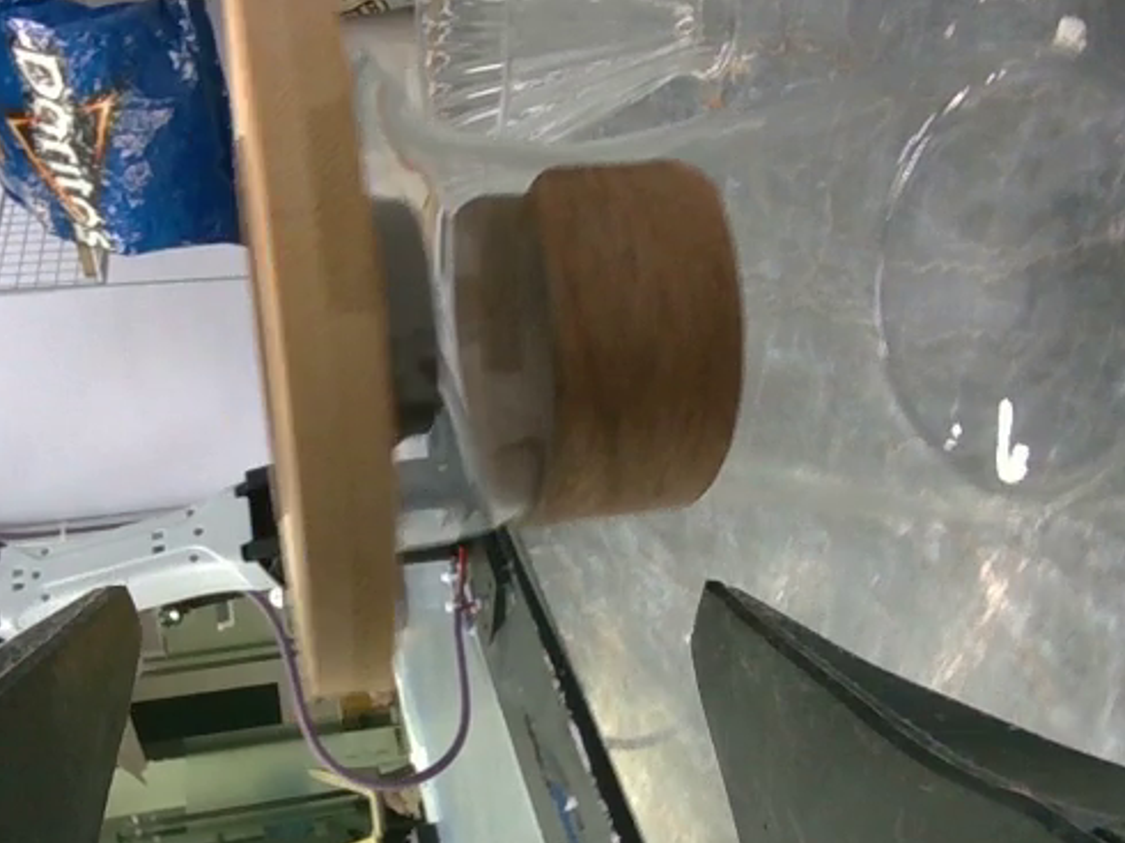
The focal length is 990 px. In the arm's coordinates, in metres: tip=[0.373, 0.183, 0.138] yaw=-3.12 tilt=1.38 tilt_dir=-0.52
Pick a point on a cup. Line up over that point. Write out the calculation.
Cup: pixel (630, 334)
Spot straight below the gripper: (1114, 527)
Error right in the picture ≈ -0.001 m
Error up in the picture ≈ 0.040 m
Picture right, in the arm's axes = (cos(yaw), sin(yaw)) = (cos(-3.12), sin(-3.12)) = (-1.000, -0.022)
Picture up, in the arm's axes = (-sin(yaw), cos(yaw)) = (0.022, -1.000)
Move = error right × picture right + error up × picture up = -0.001 × (-1.000, -0.022) + 0.040 × (0.022, -1.000) = (0.002, -0.040) m
New position = tip + move = (0.373, 0.183) + (0.002, -0.040) = (0.375, 0.143) m
Distance to move = √(0.002² + (-0.040)²) = 0.040 m
Already lined up (within 0.02 m)? 0.040 ≥ 0.02, so no
